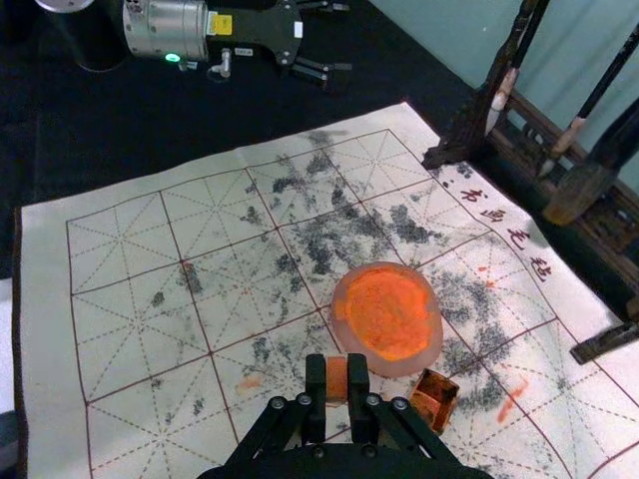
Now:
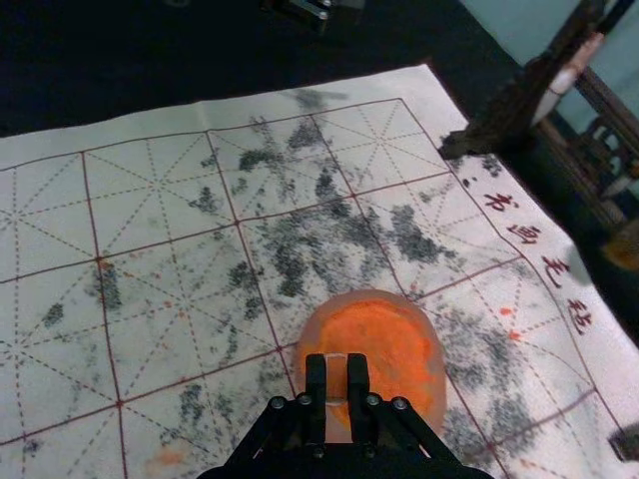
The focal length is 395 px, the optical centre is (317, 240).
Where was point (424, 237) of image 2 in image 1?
[417, 225]
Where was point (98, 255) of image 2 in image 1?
[181, 259]
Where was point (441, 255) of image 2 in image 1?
[431, 237]
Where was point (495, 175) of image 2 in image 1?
[468, 176]
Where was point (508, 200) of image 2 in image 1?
[479, 193]
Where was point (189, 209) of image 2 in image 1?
[241, 222]
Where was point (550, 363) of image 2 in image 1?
[518, 299]
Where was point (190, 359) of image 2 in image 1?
[255, 321]
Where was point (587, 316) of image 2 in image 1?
[547, 269]
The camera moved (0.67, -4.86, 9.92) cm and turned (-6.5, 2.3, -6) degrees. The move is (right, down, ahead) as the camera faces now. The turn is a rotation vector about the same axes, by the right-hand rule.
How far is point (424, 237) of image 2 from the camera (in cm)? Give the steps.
Match in image 1: (417, 225)
Lens distortion: small
With the camera's turn undone = (417, 225) rotated by (6.5, -2.3, 6) degrees = (405, 190)
Disparity in y = 190 − 237 = -47 px
Pixels from centre = 190 − 240 = -50 px
Depth = (focal length × move down − pixels from centre × move ahead) ÷ disparity = (395 × (-4.86) − (-50) × 9.92) ÷ (-47) = (-1919.7 − (-496)) ÷ (-47) = -1423.7 ÷ (-47) = 30.3 cm
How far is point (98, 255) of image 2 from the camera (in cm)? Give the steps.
Match in image 1: (181, 259)
Lens distortion: small
With the camera's turn undone = (181, 259) rotated by (6.5, -2.3, 6) degrees = (164, 199)
Disparity in x = 164 − 98 = 66 px
Pixels from centre = 164 − 317 = -153 px
Depth = (focal length × move right − pixels from centre × move ahead) ÷ disparity = (395 × 0.67 − (-153) × 9.92) ÷ 66 = (264.65 − (-1517.76)) ÷ 66 = 1782.41 ÷ 66 = 27.0 cm
